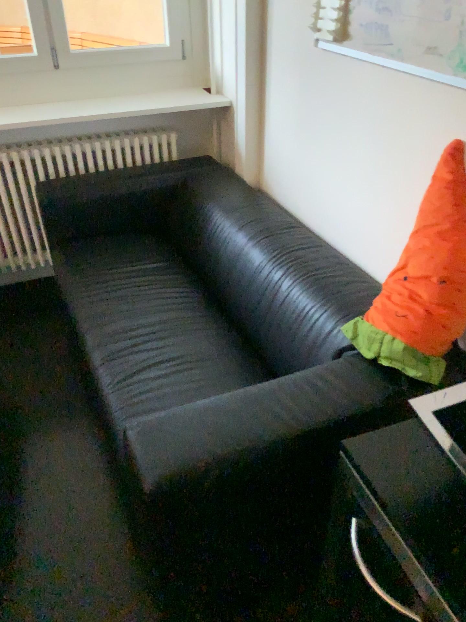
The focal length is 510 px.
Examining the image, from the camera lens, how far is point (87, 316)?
5.98ft

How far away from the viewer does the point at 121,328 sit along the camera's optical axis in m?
1.76

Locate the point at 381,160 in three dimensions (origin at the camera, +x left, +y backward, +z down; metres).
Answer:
(-0.43, -1.47, -0.41)

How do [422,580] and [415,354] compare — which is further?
[415,354]

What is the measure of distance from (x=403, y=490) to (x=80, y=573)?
118cm

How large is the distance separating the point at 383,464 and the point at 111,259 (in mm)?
1690

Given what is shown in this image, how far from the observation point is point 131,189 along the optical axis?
2326 millimetres

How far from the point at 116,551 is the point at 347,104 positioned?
4.97 ft

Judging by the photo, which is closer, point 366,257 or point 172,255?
point 366,257

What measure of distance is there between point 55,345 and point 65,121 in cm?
100

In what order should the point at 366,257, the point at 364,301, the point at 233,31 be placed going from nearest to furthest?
the point at 364,301 → the point at 366,257 → the point at 233,31

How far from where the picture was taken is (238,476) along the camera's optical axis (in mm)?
1053

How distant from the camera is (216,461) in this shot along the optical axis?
3.36 ft

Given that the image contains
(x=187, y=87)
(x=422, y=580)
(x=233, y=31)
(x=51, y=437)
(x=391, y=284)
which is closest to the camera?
(x=422, y=580)

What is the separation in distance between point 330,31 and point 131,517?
4.99 feet

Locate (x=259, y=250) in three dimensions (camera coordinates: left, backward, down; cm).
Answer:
(-10, -179, -19)

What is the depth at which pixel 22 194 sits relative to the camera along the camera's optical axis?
252 cm

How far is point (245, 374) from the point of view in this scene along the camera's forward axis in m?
1.60

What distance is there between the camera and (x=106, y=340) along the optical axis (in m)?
1.71

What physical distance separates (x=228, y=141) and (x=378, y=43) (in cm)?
139

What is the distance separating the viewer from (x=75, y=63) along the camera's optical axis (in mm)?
2449

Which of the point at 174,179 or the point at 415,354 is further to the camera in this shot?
the point at 174,179

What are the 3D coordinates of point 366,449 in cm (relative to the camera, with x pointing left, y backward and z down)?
(-19, -71, 20)
